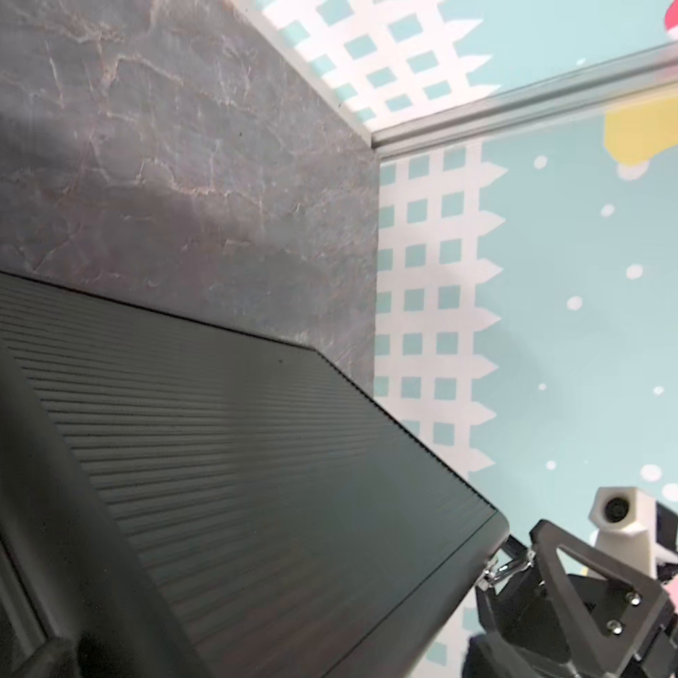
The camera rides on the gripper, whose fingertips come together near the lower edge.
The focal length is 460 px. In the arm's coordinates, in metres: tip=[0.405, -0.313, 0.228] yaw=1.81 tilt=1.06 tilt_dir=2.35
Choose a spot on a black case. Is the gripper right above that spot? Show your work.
Black case: pixel (213, 520)
Spot straight below the gripper: (223, 645)
Error right in the image ≈ 0.028 m, ignoring height (the point only appears left of the landing spot because of the viewpoint)
Error up in the image ≈ 0.017 m
Image right, in the arm's axes = (cos(yaw), sin(yaw)) = (cos(1.81), sin(1.81)) = (-0.237, 0.972)
Image up, in the arm's axes = (-sin(yaw), cos(yaw)) = (-0.972, -0.237)
Move = error right * image right + error up * image up = 0.028 * (-0.237, 0.972) + 0.017 * (-0.972, -0.237) = (-0.023, 0.023) m
Target = tip + move = (0.405, -0.313) + (-0.023, 0.023) = (0.382, -0.290) m
Distance to move = sqrt((-0.023)^2 + 0.023^2) = 0.033 m
Lined up (within 0.02 m)? 0.033 >= 0.02, so no
